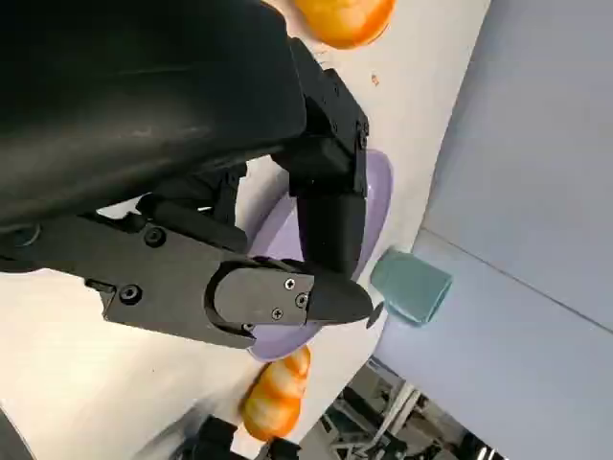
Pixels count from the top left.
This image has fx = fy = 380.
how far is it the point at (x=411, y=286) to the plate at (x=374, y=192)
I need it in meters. 0.196
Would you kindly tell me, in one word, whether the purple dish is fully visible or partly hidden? Hidden
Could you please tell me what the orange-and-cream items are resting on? They are resting on the pale tabletop.
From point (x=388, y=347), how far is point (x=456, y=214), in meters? 0.351
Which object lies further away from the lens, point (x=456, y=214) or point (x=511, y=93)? point (x=456, y=214)
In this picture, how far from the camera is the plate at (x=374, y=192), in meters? 0.357
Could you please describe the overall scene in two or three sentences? A black and grey robotic gripper reaches over a pale tabletop. Around it are a purple dish, a greenish cup-like object and orange-and-cream items that look like bread. A plain pale surface fills the right side, and some clutter is visible at the bottom.
